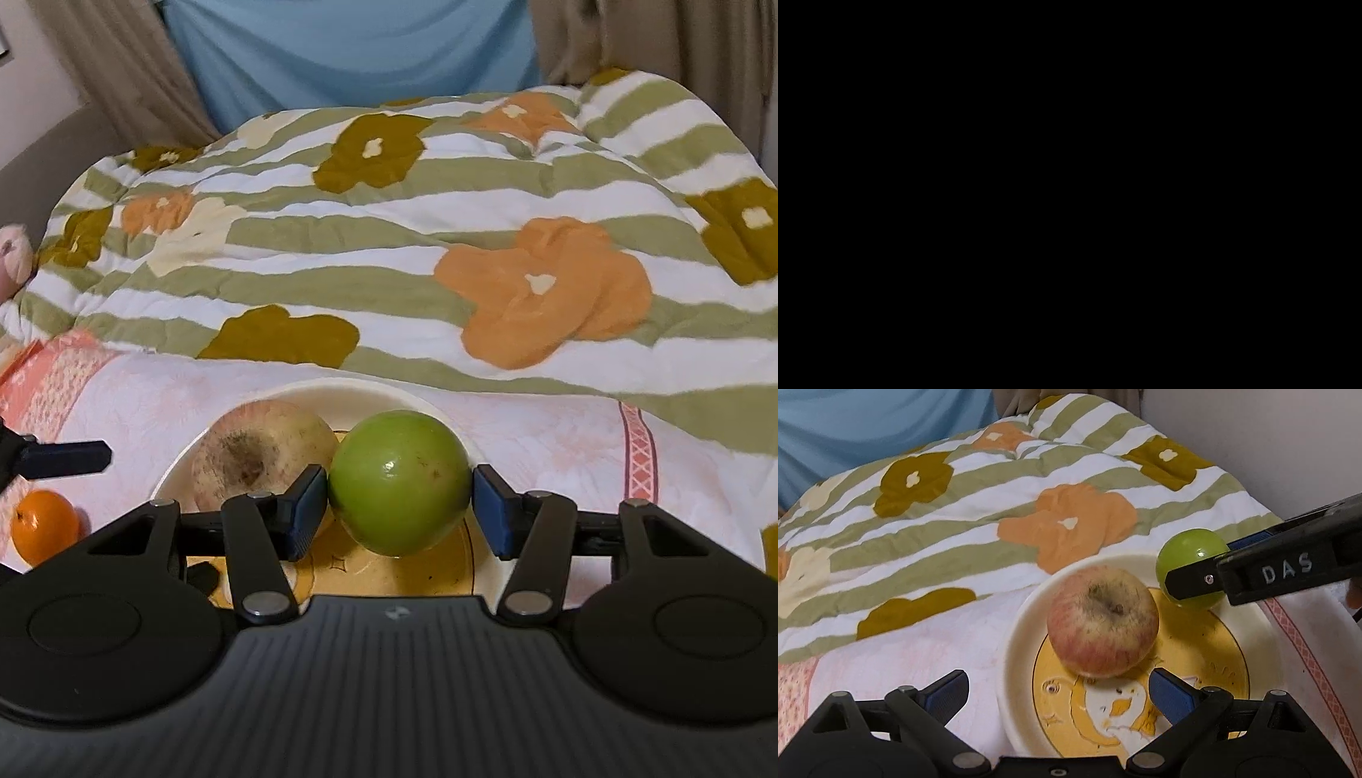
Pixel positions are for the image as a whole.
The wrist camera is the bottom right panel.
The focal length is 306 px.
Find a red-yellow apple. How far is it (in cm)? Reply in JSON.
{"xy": [1103, 621], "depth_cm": 16.7}
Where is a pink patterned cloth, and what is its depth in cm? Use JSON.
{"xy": [901, 660], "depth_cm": 23.8}
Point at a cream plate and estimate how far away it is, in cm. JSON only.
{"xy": [1019, 647], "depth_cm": 20.8}
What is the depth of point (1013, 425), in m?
0.935
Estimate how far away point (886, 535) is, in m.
0.624
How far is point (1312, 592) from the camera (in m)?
0.223
